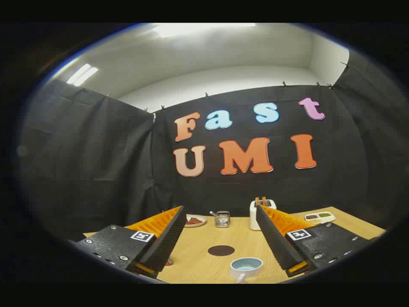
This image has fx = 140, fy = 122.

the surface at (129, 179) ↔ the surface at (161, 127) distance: 0.8 m
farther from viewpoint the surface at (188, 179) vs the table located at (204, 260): the surface at (188, 179)
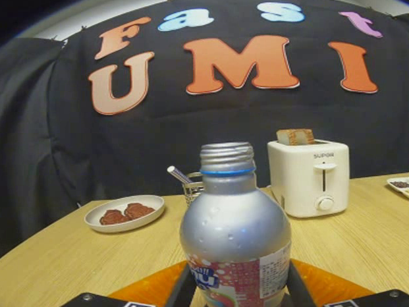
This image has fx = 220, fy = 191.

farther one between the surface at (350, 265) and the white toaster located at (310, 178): the white toaster located at (310, 178)
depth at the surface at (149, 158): 0.9 m
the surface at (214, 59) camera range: 0.8 m
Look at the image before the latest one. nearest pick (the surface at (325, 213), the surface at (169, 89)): the surface at (325, 213)
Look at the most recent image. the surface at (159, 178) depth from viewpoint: 0.9 m
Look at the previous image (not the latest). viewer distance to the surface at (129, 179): 1.3 m
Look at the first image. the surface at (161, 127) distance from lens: 1.6 m
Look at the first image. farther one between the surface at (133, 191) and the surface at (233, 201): the surface at (133, 191)
